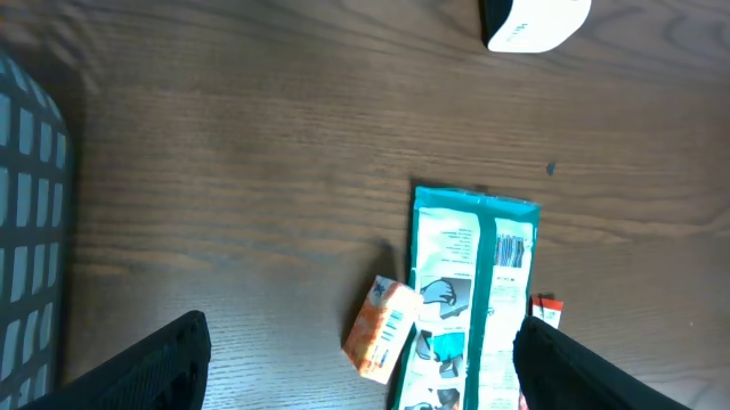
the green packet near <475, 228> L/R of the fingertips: Right
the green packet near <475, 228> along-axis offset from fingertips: 9.0 inches
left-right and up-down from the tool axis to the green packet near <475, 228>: Right by 3.9 inches, down by 3.8 inches
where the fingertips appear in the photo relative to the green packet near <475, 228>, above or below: Below
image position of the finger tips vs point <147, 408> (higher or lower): Higher
